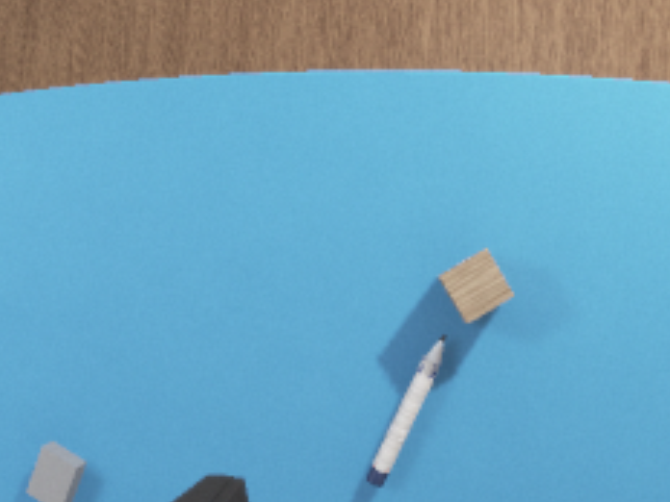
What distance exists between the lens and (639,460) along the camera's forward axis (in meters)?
0.402

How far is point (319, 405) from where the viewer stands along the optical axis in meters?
0.423

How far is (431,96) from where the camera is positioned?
1.389ft

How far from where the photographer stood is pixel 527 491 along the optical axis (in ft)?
1.342

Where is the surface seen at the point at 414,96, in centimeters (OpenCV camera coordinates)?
(4.4, -9.0, 42.4)

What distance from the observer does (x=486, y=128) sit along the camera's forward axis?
0.419 meters

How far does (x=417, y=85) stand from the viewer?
0.424 meters

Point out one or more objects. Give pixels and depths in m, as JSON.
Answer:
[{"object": "pen", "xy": [405, 416], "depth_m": 0.407}, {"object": "block", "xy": [475, 287], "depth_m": 0.387}]

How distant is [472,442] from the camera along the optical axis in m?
0.413

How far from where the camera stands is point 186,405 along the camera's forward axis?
1.416 ft

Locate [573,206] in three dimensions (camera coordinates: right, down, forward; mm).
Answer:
(137, -27, 413)
